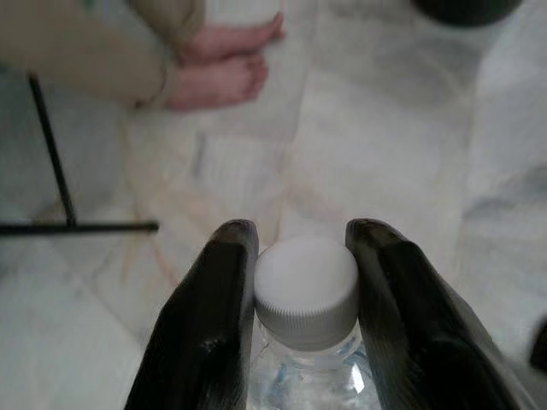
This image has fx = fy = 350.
Please tell me the depth of point x=299, y=131 as seen from the camera.
[A] 0.69 m
[B] 0.32 m
[C] 1.46 m
-> [A] 0.69 m
Would point x=326, y=252 be farther from the viewpoint than point x=206, y=209?
[A] Yes
[B] No
-> [B] No
How far away does point x=398, y=126 sit from the point where this was shot?
[A] 2.44 m
[B] 1.02 m
[C] 1.58 m
[D] 0.66 m
-> [D] 0.66 m
Point x=160, y=284 — depth?
[A] 1.13 m
[B] 0.69 m
-> [B] 0.69 m
distance from camera to point x=491, y=88?
[A] 0.65 m
[B] 1.12 m
[C] 1.94 m
[D] 0.38 m
-> [A] 0.65 m
